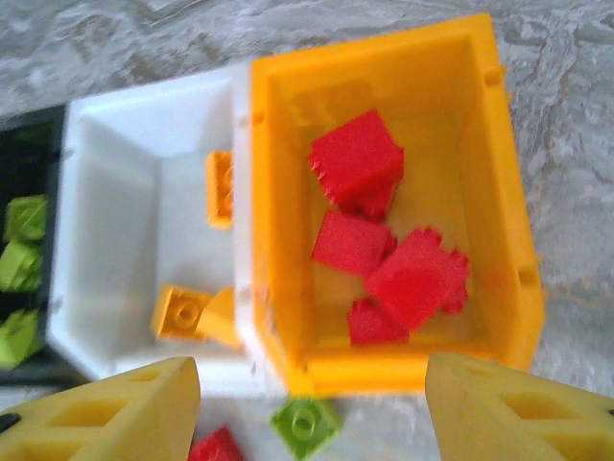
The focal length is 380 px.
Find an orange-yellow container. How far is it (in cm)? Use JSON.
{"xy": [432, 79], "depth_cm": 20.2}
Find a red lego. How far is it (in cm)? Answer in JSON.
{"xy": [352, 245], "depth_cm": 21.1}
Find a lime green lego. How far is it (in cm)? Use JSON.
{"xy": [26, 211], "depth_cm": 29.2}
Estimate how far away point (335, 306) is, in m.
0.239
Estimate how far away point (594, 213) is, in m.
0.215
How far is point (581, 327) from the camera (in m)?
0.207
